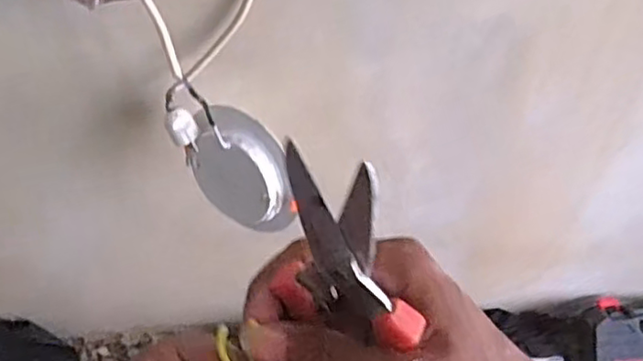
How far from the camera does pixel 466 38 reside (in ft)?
2.338

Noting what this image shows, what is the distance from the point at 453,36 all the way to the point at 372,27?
0.092 meters

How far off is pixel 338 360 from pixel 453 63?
0.555 m

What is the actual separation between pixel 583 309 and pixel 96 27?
3.399 ft

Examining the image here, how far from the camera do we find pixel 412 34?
71.2 centimetres

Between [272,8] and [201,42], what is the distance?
9.2 centimetres

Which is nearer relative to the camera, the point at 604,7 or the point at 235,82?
the point at 604,7

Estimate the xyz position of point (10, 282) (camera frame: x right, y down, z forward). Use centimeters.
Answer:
(-59.5, 19.6, 123.0)

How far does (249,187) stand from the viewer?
0.778 meters

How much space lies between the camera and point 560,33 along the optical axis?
687 millimetres

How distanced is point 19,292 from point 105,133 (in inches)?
24.07

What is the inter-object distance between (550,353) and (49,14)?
3.723 feet

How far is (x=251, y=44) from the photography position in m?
0.726

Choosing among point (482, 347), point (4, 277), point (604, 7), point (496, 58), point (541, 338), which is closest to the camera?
point (482, 347)

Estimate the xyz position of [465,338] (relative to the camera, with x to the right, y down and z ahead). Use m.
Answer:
(0.057, 0.063, 0.254)

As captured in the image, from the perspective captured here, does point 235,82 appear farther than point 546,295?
No

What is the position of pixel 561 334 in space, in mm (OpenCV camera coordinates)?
(491, 315, 1312)

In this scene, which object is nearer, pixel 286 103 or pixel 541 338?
pixel 286 103

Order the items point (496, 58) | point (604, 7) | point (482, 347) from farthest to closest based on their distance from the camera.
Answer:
point (496, 58) > point (604, 7) > point (482, 347)

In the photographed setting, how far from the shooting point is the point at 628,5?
65.8 centimetres

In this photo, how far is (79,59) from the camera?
0.735 metres

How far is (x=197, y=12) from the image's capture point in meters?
0.683

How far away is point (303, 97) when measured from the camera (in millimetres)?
777
